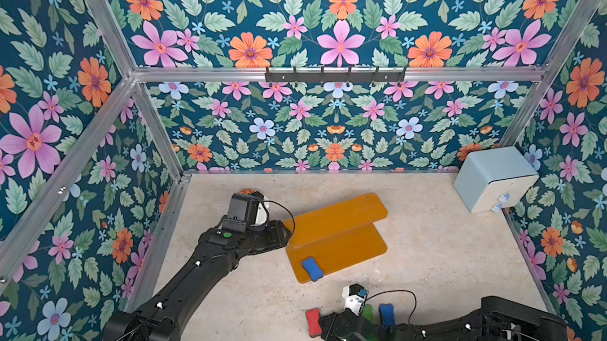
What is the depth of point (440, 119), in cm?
110.4
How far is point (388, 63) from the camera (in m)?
0.949
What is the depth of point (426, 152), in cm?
120.4
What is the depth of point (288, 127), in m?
1.128
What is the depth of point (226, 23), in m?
0.858
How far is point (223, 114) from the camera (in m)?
1.083
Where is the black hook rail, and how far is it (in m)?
(295, 76), 0.936 m
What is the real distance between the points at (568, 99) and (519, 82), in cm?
14.2
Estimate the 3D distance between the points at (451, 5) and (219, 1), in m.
0.580
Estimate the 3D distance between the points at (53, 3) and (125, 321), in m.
0.714
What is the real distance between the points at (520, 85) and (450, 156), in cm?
31.4
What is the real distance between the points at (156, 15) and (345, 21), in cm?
48.5
